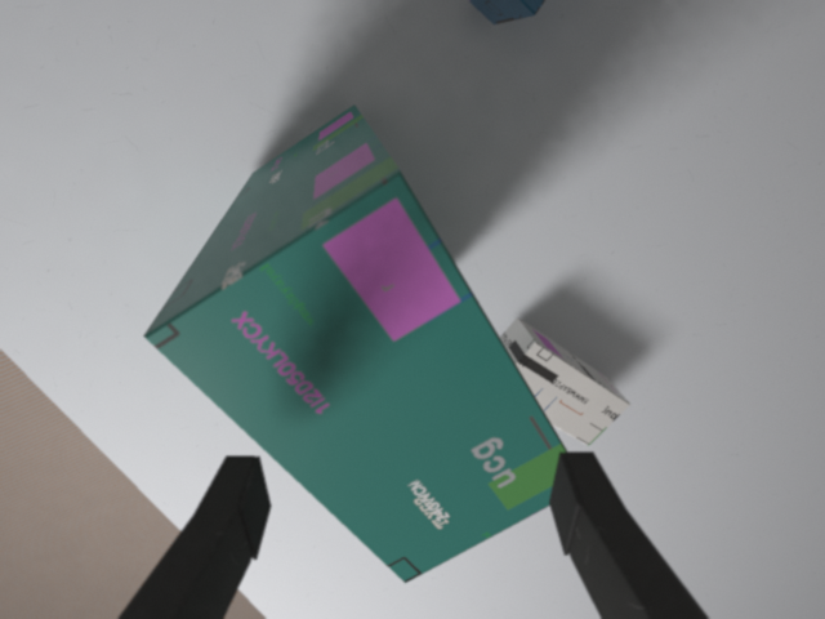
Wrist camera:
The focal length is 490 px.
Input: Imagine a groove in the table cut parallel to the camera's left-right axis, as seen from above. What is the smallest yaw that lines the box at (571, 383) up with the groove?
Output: around 37°
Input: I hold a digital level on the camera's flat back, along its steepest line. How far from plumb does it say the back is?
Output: around 62°
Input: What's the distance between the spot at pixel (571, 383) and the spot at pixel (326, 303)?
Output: around 28.4 cm
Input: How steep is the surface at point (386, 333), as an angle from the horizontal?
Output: around 0°
